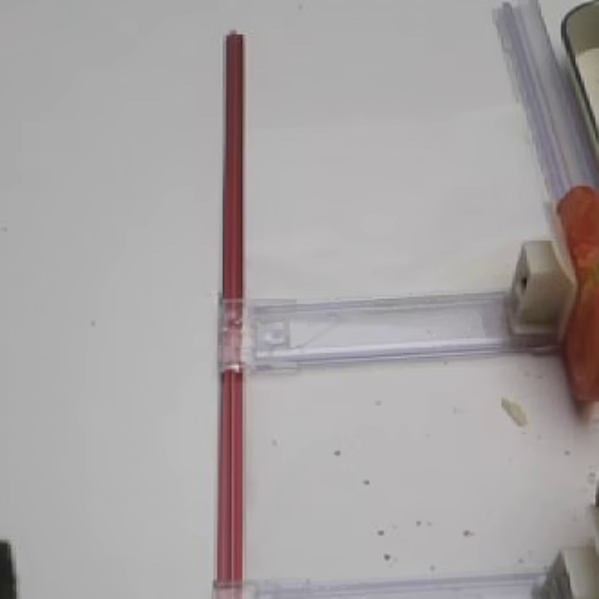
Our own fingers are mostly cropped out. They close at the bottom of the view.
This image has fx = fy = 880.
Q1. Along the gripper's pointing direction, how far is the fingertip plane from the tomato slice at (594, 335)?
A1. 229mm

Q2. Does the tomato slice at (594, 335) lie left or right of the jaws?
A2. Right

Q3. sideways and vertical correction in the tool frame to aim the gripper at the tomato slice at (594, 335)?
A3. 112mm right and 37mm down

